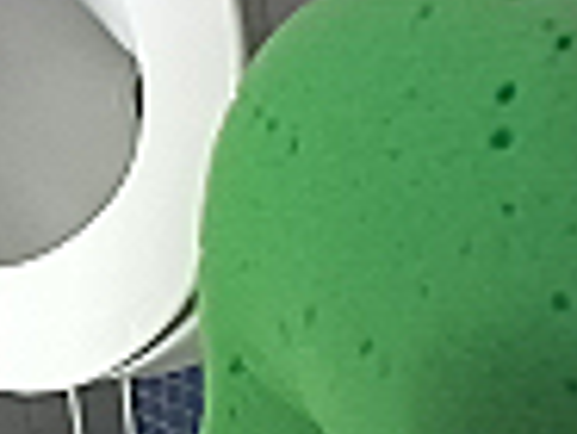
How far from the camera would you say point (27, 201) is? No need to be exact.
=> 19 in
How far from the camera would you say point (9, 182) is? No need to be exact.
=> 19 in
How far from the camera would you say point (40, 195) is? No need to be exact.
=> 19 in
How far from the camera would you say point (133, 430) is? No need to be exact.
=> 44 in
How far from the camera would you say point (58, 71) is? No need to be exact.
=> 20 in
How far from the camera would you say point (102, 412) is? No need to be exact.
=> 42 in
